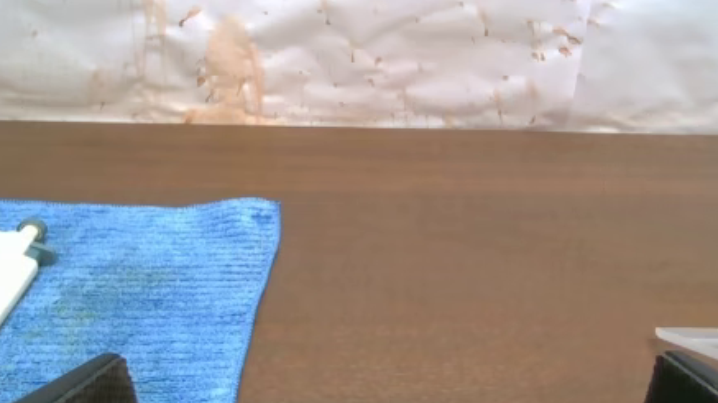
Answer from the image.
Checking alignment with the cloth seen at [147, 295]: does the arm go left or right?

Left.

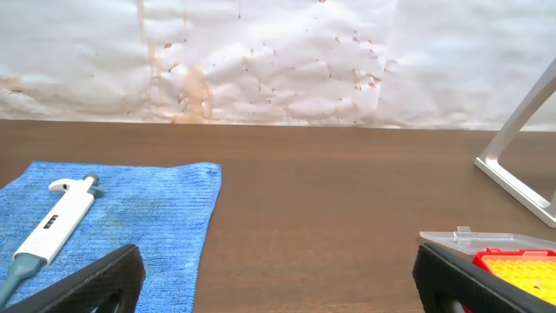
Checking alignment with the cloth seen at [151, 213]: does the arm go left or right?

Left.

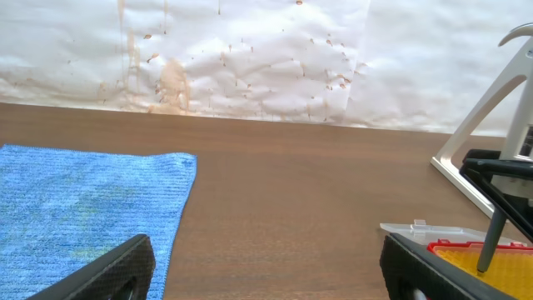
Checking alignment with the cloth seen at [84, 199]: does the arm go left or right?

Left.

